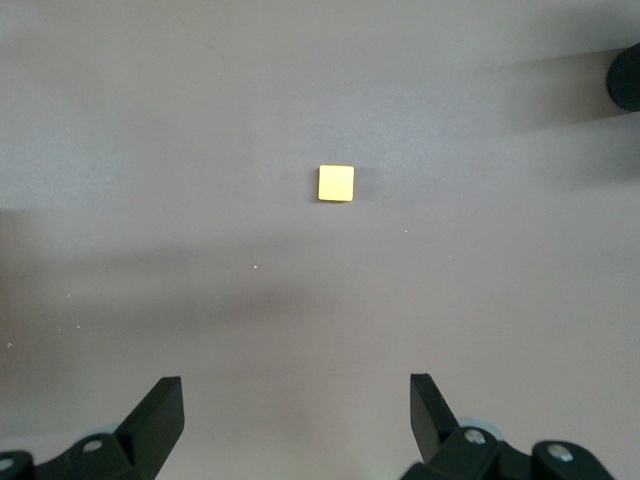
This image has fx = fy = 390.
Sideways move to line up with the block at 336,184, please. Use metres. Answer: Measured left/right from the fingertips, the block at 336,184 sits 0.03 m to the right.
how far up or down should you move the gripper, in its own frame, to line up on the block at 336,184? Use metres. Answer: The up/down offset of the block at 336,184 from the tool axis, in the end effector's frame, is 0.10 m up.
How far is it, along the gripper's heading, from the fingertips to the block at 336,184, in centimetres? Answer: Only counting the approach direction, the block at 336,184 is forward of the fingertip plane by 41 cm.
